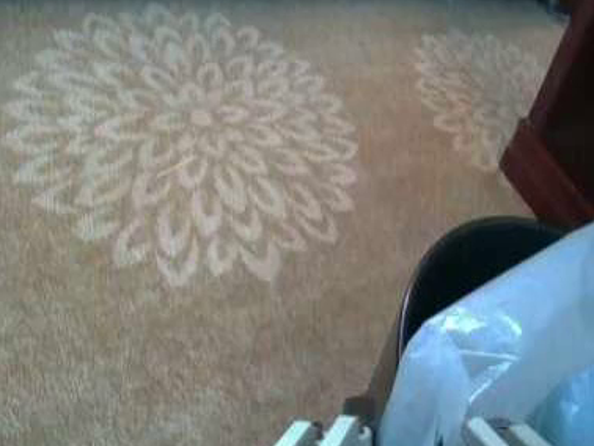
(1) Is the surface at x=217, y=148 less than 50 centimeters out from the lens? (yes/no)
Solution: No.
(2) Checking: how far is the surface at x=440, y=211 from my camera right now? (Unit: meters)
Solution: It's roughly 0.724 meters from the lens.
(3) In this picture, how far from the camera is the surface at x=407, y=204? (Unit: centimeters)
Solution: It's about 71.4 centimeters away.
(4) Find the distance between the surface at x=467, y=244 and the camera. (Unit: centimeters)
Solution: 30.2 centimeters from the camera.
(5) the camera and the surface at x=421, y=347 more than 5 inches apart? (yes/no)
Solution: Yes.
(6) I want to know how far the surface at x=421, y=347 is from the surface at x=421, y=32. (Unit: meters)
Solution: Close to 0.927 meters.
